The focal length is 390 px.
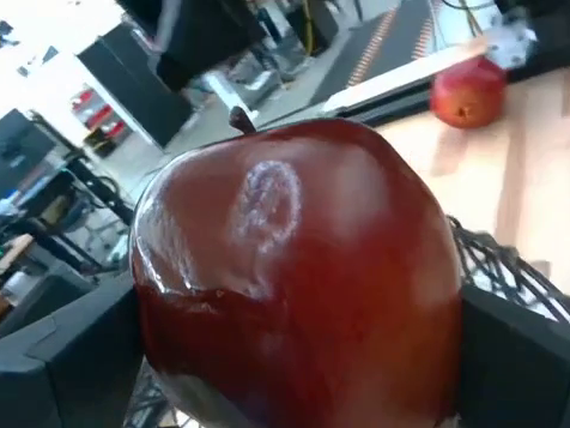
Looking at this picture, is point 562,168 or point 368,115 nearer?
point 562,168

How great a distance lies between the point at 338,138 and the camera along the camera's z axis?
77 millimetres

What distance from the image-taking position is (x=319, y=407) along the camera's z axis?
0.067m

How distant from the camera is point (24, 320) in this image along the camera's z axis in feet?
7.143

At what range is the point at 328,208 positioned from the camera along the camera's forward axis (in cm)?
6.9

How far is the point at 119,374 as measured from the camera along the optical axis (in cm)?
8.0

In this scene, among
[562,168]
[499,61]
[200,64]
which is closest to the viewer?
[200,64]

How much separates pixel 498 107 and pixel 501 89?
2.0 cm

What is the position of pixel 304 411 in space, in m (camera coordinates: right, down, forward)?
(0.003, 0.034, 0.066)

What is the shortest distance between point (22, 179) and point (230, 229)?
336.8 cm

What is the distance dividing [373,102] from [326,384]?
652 mm

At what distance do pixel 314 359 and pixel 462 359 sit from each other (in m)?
0.041

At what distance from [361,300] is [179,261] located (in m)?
0.034

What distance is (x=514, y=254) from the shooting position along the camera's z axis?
0.330 meters

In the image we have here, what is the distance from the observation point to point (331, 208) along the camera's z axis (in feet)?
0.227

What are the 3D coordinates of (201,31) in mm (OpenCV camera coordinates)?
(-32, -69, 146)

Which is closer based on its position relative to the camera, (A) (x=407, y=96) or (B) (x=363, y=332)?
(B) (x=363, y=332)

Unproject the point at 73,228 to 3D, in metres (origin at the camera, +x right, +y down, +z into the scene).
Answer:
(-1.886, 0.128, 3.300)

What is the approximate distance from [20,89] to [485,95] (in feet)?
17.720

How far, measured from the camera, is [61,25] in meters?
4.665

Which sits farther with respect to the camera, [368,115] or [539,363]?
[368,115]

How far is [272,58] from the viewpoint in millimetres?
4402

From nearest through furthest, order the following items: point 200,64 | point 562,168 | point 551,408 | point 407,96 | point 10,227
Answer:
point 551,408
point 200,64
point 562,168
point 407,96
point 10,227
